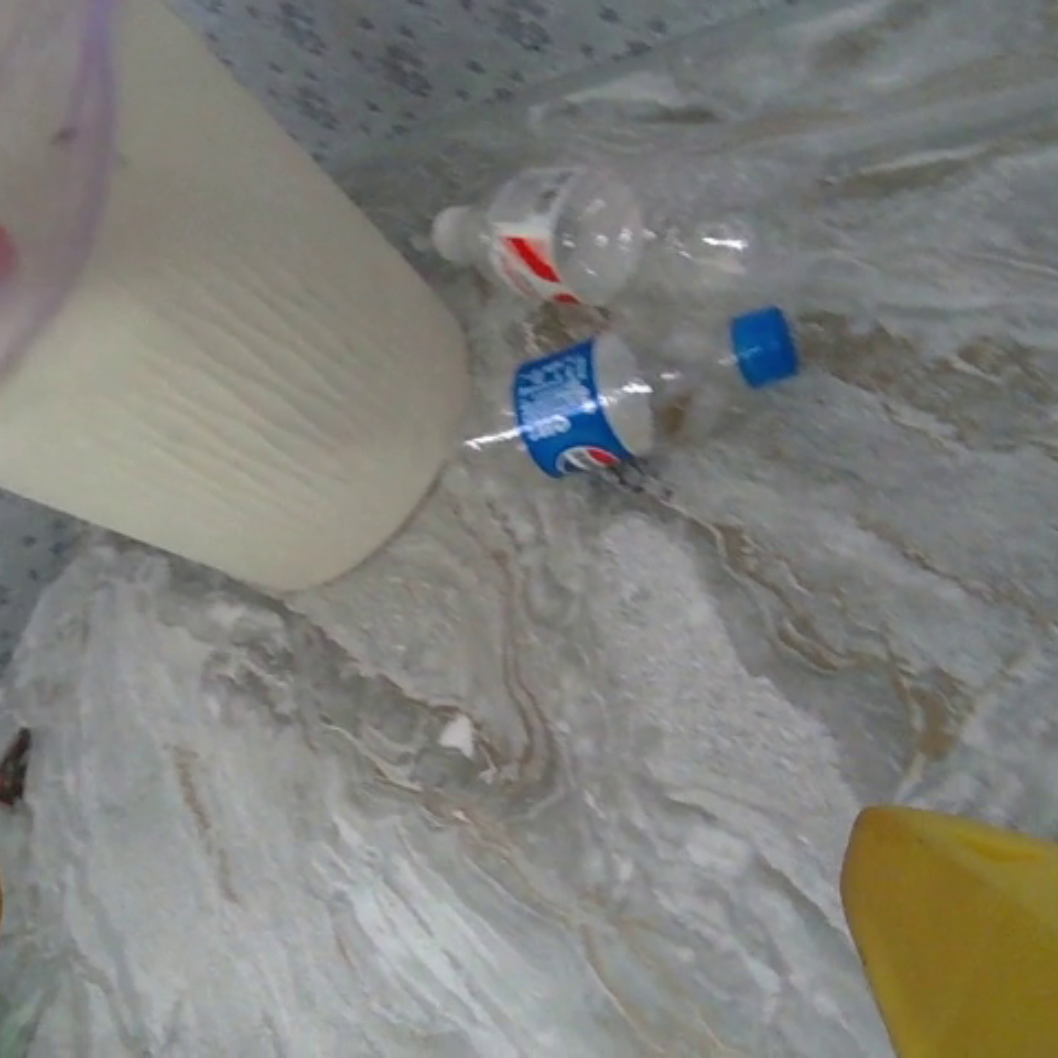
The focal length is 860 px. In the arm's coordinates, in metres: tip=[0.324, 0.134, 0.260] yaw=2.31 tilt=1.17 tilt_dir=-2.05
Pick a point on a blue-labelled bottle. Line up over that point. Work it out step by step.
Blue-labelled bottle: at (598, 402)
Where the gripper would land: (942, 1010)
Gap right in the image ≈ -0.047 m
Gap up in the image ≈ 0.226 m
Image right, in the arm's axes = (cos(yaw), sin(yaw)) = (cos(2.31), sin(2.31)) = (-0.674, 0.739)
Image up, in the arm's axes = (-sin(yaw), cos(yaw)) = (-0.739, -0.674)
Move = gap right * image right + gap up * image up = -0.047 * (-0.674, 0.739) + 0.226 * (-0.739, -0.674) = (-0.135, -0.187) m
Target = tip + move = (0.324, 0.134) + (-0.135, -0.187) = (0.189, -0.053) m
Distance to move = sqrt((-0.135)^2 + (-0.187)^2) = 0.231 m
Lined up before moving (within 0.02 m)? 0.231 >= 0.02, so no
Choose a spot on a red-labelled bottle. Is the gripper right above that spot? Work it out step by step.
Red-labelled bottle: at (554, 232)
Where the gripper would land: (942, 1010)
Gap right in the image ≈ -0.050 m
Gap up in the image ≈ 0.331 m
Image right, in the arm's axes = (cos(yaw), sin(yaw)) = (cos(2.31), sin(2.31)) = (-0.674, 0.739)
Image up, in the arm's axes = (-sin(yaw), cos(yaw)) = (-0.739, -0.674)
Move = gap right * image right + gap up * image up = -0.050 * (-0.674, 0.739) + 0.331 * (-0.739, -0.674) = (-0.211, -0.260) m
Target = tip + move = (0.324, 0.134) + (-0.211, -0.260) = (0.113, -0.126) m
Distance to move = sqrt((-0.211)^2 + (-0.260)^2) = 0.335 m
Lined up (within 0.02 m)? 0.335 >= 0.02, so no
